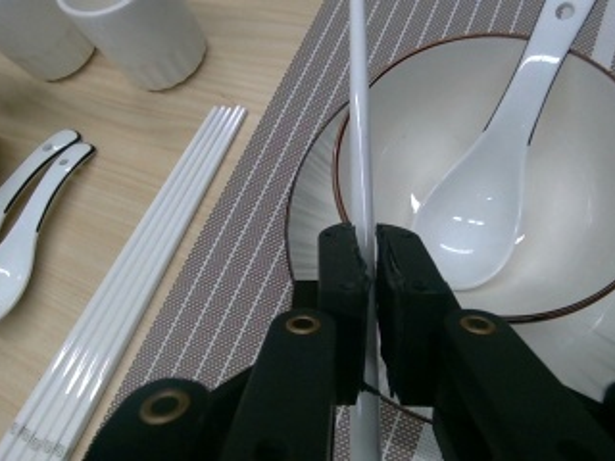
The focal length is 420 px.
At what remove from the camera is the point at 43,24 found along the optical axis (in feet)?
0.905

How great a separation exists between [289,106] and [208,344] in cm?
15.1

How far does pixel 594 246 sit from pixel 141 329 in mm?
224

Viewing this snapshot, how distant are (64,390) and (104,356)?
27 mm

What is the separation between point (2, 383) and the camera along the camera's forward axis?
24.3 centimetres

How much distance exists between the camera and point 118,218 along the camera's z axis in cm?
26.4

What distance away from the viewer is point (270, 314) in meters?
0.222

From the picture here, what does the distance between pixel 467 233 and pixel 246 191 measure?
131 mm

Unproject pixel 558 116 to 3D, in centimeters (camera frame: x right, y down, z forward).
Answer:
(10.5, -4.8, 16.9)

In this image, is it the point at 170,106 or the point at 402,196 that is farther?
the point at 170,106

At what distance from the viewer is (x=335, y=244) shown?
9.0cm

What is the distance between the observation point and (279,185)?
0.811ft

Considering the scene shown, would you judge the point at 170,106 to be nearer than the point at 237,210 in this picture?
No

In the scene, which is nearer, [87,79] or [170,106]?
[170,106]

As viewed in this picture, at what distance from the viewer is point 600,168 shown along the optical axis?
16.1 centimetres

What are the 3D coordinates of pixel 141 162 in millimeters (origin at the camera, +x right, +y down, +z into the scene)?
(-107, -44, 275)

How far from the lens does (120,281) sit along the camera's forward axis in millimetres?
245

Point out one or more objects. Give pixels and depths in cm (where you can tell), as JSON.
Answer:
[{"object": "white spoon", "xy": [487, 183], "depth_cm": 17.4}, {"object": "single white chopstick", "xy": [360, 116]}]
